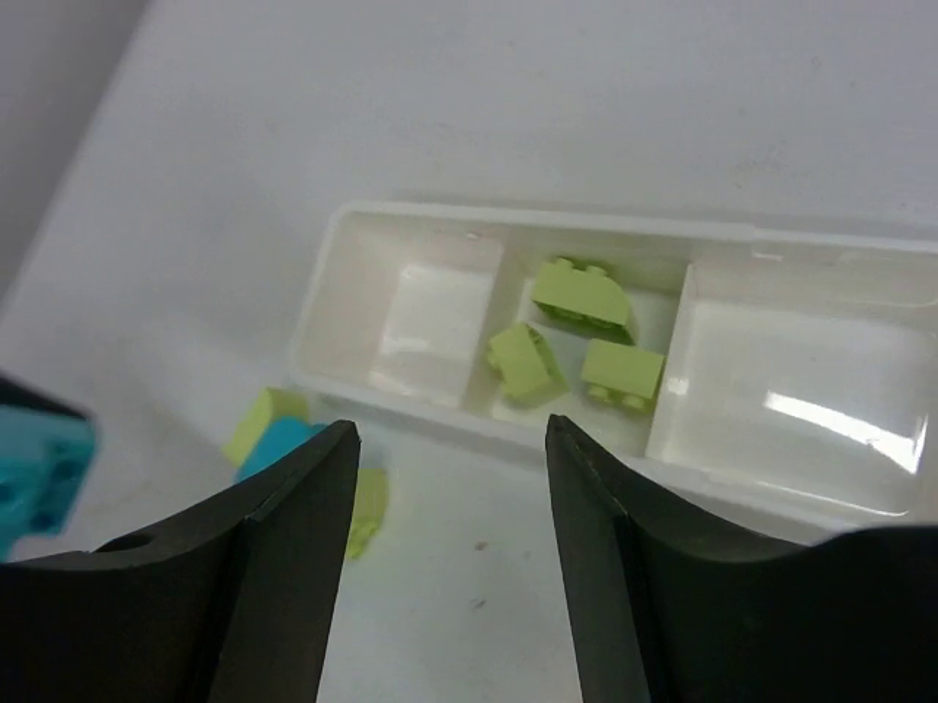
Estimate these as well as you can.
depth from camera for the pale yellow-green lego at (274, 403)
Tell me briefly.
I'd estimate 13 inches.
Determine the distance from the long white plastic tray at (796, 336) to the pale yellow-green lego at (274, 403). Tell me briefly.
I'd say 11 inches.
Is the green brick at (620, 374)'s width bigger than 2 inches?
No
